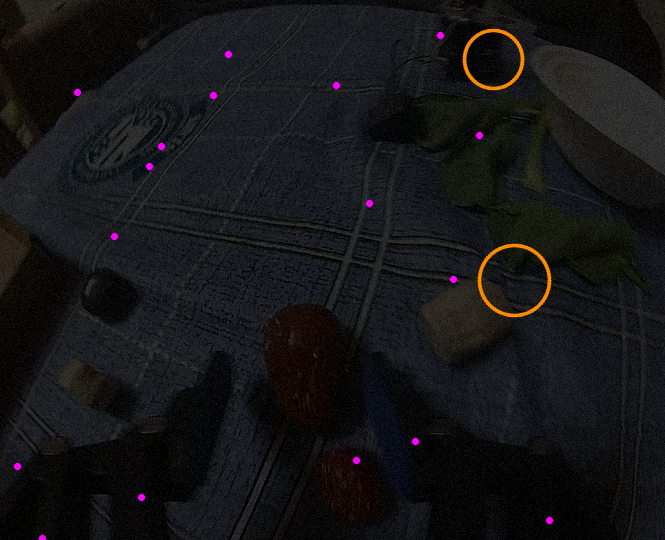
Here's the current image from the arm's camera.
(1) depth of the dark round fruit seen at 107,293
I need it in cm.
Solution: 14.4
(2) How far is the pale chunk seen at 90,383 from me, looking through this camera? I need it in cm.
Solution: 11.2
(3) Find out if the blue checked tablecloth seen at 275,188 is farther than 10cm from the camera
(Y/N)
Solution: Y
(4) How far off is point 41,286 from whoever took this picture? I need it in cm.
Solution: 15.2
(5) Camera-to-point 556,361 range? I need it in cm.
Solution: 11.9
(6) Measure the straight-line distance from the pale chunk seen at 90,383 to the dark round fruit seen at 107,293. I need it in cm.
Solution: 5.0
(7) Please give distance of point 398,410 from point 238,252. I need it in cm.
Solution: 11.2
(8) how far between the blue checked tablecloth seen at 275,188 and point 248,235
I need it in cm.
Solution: 3.4
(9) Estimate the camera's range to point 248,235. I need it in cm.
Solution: 17.1
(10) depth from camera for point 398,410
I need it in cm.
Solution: 8.7
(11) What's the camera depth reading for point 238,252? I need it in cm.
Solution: 16.6
